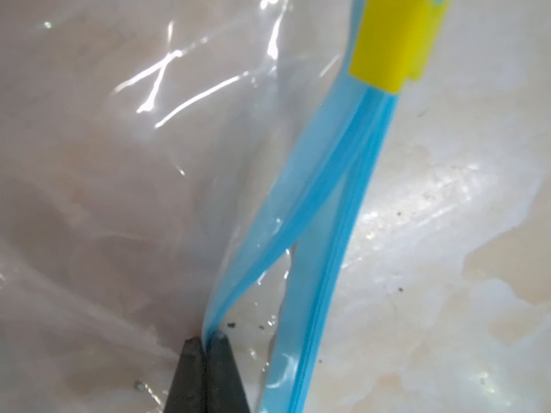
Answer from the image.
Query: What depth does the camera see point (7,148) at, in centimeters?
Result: 7.3
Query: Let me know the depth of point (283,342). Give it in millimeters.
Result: 105
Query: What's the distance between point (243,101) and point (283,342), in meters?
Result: 0.065
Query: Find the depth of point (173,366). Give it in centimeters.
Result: 10.1
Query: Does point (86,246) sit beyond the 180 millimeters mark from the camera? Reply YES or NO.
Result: NO.
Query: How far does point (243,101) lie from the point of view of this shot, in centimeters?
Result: 8.1
